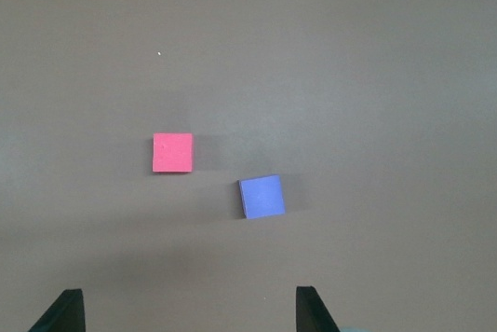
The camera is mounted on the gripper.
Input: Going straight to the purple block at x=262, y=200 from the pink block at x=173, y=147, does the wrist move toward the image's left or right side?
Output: Right.
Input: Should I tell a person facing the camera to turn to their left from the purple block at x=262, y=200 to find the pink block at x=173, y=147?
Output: No.
